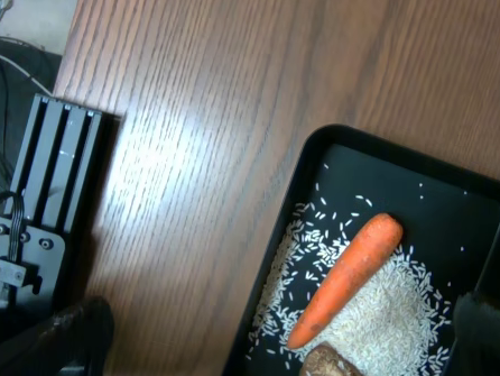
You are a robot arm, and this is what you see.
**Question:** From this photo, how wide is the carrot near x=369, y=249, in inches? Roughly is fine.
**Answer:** About 1 in

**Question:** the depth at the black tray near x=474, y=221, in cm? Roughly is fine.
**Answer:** About 30 cm

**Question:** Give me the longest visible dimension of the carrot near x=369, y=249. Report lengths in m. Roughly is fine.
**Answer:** About 0.14 m

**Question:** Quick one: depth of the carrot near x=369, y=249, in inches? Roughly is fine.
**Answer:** About 11 in

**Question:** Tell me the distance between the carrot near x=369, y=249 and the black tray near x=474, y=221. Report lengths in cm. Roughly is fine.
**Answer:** About 10 cm

